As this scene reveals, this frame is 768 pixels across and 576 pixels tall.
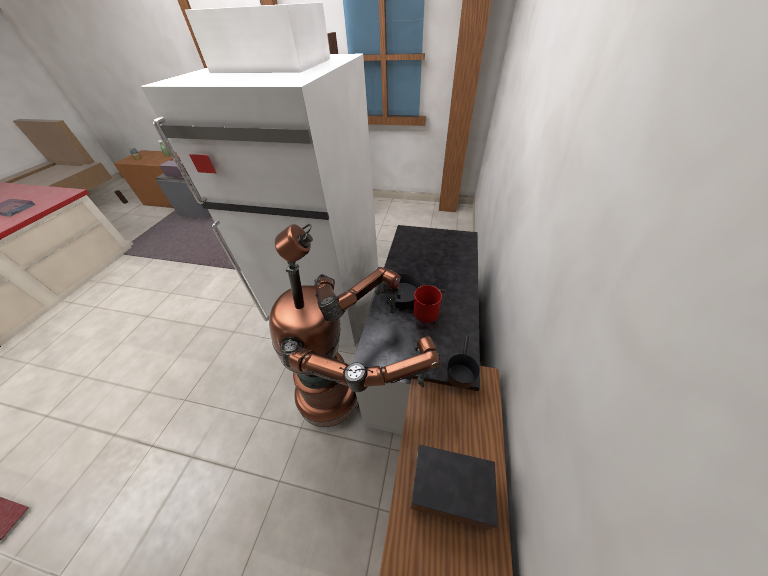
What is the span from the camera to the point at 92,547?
5.767 feet

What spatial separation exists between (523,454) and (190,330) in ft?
10.359

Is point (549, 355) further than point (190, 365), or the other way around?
point (190, 365)

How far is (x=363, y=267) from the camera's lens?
2.609 meters

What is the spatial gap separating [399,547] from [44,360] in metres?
3.787

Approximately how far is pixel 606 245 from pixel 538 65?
1.556 meters

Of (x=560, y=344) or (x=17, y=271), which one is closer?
(x=560, y=344)

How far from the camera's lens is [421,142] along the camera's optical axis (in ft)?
13.175

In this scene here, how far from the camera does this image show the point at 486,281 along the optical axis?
7.934 feet

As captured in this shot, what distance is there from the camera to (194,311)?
10.172ft

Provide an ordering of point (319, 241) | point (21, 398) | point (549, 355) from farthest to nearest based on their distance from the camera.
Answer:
point (21, 398) → point (319, 241) → point (549, 355)

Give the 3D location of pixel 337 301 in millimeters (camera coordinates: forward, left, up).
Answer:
(1340, 223, -65)

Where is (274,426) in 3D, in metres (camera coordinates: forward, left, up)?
(2.221, 0.872, -1.102)

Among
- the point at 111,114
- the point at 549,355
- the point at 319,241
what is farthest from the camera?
the point at 111,114

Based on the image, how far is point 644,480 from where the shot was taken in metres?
0.523

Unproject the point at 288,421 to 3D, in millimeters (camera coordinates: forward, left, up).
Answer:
(2244, 768, -1073)

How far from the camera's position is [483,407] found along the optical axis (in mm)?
1388

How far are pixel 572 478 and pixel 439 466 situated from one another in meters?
0.483

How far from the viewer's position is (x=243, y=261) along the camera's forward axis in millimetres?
2139

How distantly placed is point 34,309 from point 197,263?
1.614 m

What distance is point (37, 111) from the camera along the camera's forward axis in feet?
14.565

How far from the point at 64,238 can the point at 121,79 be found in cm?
288.0

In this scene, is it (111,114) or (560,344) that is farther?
(111,114)
